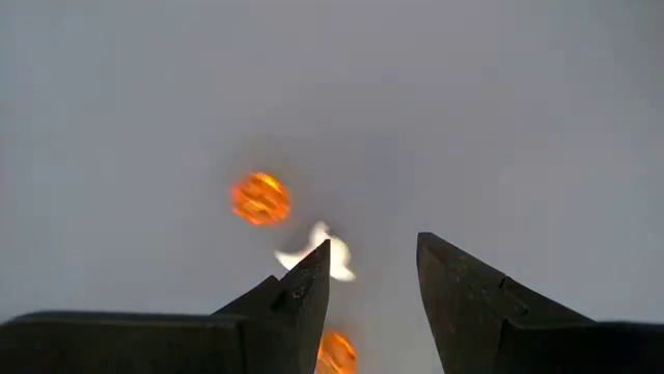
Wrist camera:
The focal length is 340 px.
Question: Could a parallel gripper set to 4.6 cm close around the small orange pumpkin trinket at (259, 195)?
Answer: yes

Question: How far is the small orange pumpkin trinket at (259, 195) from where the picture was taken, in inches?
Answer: 5.9 in

